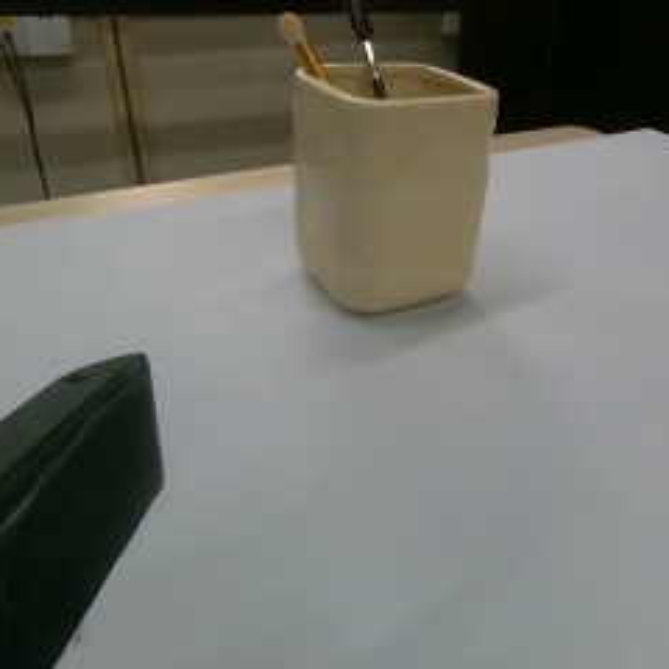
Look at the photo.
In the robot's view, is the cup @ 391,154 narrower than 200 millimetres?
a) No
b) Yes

b

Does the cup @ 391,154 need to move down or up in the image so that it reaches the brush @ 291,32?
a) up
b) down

a

